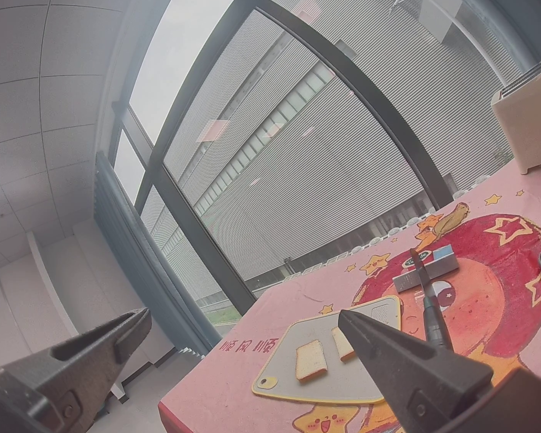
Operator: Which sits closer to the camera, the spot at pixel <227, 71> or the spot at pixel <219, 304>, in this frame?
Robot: spot at pixel <227, 71>
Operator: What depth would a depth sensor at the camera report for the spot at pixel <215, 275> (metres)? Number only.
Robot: 1.45
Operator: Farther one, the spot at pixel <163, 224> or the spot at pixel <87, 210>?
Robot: spot at pixel <87, 210>
